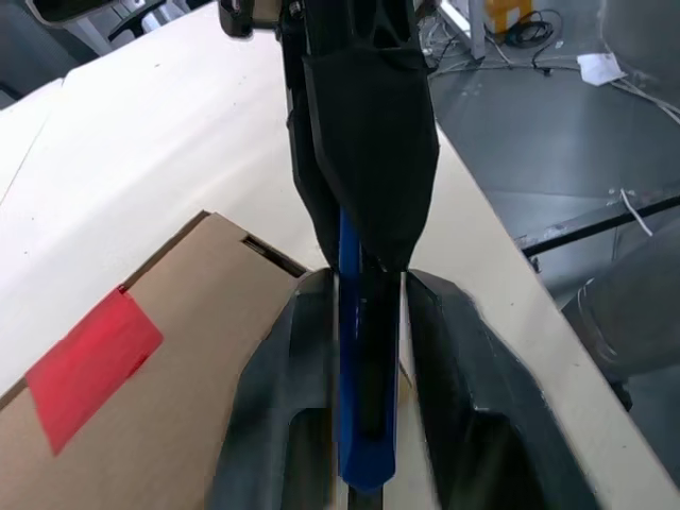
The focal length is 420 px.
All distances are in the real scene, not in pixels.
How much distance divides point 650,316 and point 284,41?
0.359 m

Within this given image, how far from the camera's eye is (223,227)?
0.165 metres

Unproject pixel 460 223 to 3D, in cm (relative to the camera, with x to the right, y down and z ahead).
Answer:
(6.0, -1.6, 20.6)

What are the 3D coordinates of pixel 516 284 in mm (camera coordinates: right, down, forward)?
(76, 12, 177)

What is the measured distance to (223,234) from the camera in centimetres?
16.3

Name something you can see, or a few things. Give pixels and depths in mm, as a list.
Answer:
- blue cutter [364, 424]: 97 mm

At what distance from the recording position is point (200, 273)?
15.4 cm

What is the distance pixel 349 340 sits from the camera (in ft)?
0.314

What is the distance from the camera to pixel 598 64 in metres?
1.199

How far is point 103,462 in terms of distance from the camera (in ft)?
0.385

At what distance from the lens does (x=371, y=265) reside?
0.100 m

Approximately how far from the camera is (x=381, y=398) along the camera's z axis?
3.80 inches

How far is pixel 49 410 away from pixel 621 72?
4.765 ft

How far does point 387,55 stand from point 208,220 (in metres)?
0.106

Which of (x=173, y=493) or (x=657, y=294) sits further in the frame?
(x=657, y=294)

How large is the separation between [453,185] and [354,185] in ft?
0.471

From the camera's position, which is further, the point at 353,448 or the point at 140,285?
the point at 140,285

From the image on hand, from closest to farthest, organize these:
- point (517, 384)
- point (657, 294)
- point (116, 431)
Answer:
point (517, 384) → point (116, 431) → point (657, 294)
